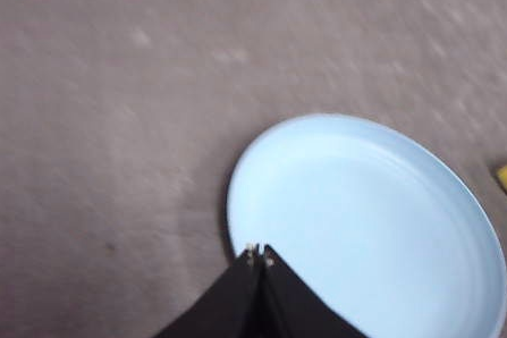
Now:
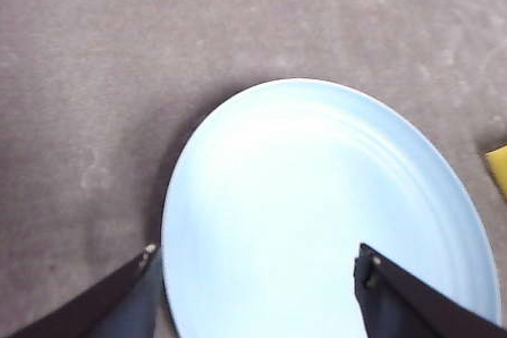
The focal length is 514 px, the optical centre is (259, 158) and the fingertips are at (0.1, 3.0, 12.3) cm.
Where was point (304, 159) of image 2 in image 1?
[335, 175]
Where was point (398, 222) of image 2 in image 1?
[418, 222]
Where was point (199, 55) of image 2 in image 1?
[253, 108]
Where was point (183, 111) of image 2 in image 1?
[241, 142]
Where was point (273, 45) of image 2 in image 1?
[310, 101]
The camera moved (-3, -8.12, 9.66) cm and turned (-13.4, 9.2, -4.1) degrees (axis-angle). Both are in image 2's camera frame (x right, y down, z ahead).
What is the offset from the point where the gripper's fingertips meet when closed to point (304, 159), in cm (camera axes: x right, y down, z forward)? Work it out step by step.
In image 1: (335, 175)
Lens distortion: small
Corrected for the turn = (335, 175) rotated by (13.4, -9.2, 4.1) degrees = (255, 56)
Shift in y = 56 − 159 = -103 px
Pixels from centre = 56 − 158 = -102 px
Depth = (focal length × move down − pixels from centre × move ahead) / shift = (514 × (-8.12) − (-102) × 9.66) / (-103) = (-4173.68 − (-985.32)) / (-103) = -3188.36 / (-103) = 31.0 cm
Right of the camera = (x − centre x) × depth / focal length = (304 − 259) × 31.0 / 514 = 2.7 cm
Down from the camera = (y − centre y) × depth / focal length = (159 − 158) × 31.0 / 514 = 0.1 cm
Offset = (right, down, depth) − fingertips = (2.7, 0.1, 31.0) − (0.1, 3.0, 12.3) = (2.6, -2.9, 18.7) cm
Between the fingers? no
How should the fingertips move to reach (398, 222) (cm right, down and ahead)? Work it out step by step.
In image 1: (418, 222)
Lens distortion: small
Corrected for the turn = (418, 222) rotated by (13.4, -9.2, 4.1) degrees = (330, 109)
Shift in y = 109 − 222 = -113 px
Pixels from centre = 109 − 158 = -49 px
Depth = (focal length × move down − pixels from centre × move ahead) / shift = (514 × (-8.12) − (-49) × 9.66) / (-113) = (-4173.68 − (-473.34)) / (-113) = -3700.34 / (-113) = 32.7 cm
Right of the camera = (x − centre x) × depth / focal length = (398 − 259) × 32.7 / 514 = 8.8 cm
Down from the camera = (y − centre y) × depth / focal length = (222 − 158) × 32.7 / 514 = 4.1 cm
Offset = (right, down, depth) − fingertips = (8.8, 4.1, 32.7) − (0.1, 3.0, 12.3) = (8.7, 1.1, 20.4) cm
Between the fingers? no
